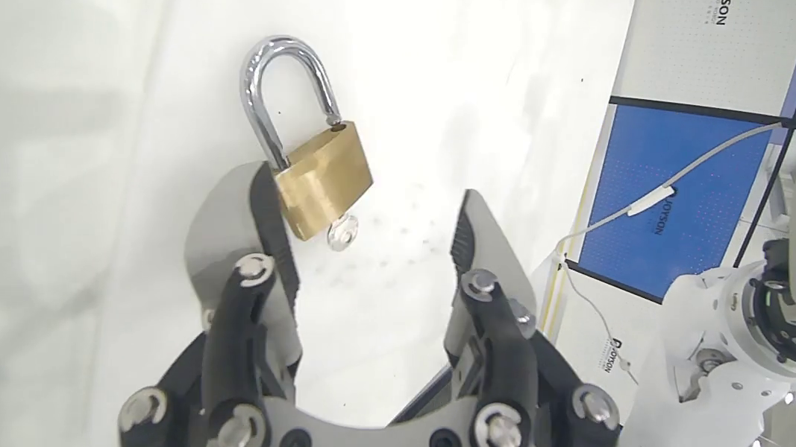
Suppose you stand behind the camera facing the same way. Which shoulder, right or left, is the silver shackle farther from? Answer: right
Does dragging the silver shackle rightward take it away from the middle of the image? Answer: no
